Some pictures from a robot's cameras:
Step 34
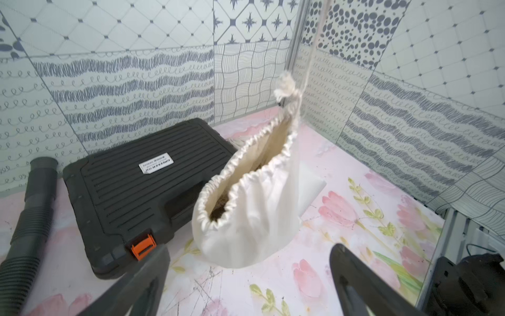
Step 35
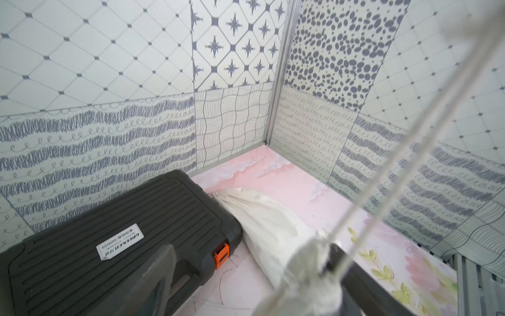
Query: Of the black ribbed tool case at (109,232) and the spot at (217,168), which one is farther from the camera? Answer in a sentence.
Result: That would be the spot at (217,168).
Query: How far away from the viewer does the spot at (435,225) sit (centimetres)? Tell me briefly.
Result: Looks like 53.3 centimeters.
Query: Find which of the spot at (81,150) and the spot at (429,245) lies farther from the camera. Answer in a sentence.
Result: The spot at (429,245) is the farther one.
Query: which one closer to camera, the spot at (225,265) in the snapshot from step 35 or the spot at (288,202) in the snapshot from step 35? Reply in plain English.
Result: The spot at (225,265) in the snapshot from step 35, by the look of it.
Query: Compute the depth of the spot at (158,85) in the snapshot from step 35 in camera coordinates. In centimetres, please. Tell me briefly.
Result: 44.3 centimeters.
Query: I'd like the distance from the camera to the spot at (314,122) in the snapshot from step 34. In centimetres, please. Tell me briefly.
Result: 84.5 centimeters or so.
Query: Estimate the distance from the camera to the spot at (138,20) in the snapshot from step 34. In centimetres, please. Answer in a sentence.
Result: It's about 41.4 centimeters away.
